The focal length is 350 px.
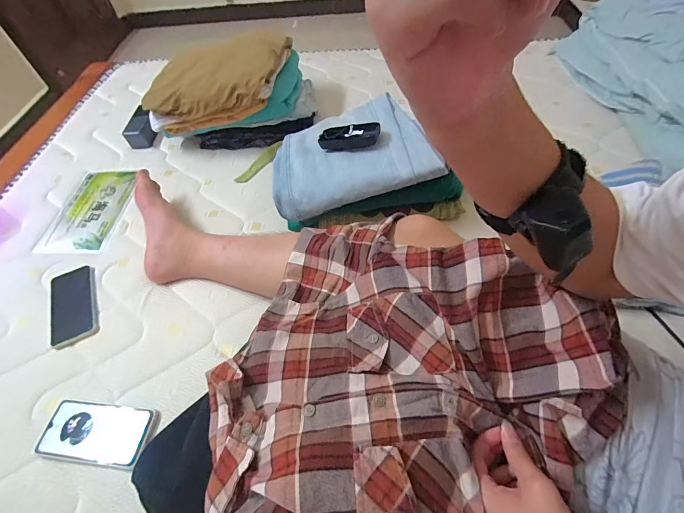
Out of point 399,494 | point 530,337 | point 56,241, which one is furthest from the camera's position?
point 56,241

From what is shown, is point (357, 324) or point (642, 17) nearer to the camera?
point (357, 324)

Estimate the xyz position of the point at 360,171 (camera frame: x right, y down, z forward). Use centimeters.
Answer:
(3.2, -14.6, 59.2)

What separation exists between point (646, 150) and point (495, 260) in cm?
67.7

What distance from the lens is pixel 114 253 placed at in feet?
2.296

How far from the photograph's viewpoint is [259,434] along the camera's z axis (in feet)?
1.156

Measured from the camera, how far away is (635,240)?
0.273m

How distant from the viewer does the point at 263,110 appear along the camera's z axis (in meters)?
0.791

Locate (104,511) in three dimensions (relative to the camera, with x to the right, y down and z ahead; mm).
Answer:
(-298, 320, 435)

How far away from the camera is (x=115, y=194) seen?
0.794 m

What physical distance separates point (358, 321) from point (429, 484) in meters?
0.193

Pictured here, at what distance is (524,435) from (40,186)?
1.122 meters

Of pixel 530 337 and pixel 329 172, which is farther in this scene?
pixel 329 172

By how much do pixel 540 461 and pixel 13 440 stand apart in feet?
2.282

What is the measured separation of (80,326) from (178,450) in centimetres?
32.7

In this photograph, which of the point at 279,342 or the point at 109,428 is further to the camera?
the point at 109,428

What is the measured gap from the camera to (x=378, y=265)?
46.0 cm

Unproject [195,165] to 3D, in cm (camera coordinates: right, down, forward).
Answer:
(-36.0, -22.4, 85.1)

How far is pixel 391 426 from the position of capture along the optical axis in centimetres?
33.0

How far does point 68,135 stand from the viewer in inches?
38.10

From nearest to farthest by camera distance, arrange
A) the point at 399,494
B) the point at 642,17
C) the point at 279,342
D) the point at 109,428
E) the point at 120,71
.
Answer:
the point at 399,494, the point at 279,342, the point at 109,428, the point at 642,17, the point at 120,71

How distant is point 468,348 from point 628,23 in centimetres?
103.7

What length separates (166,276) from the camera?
63.1 cm
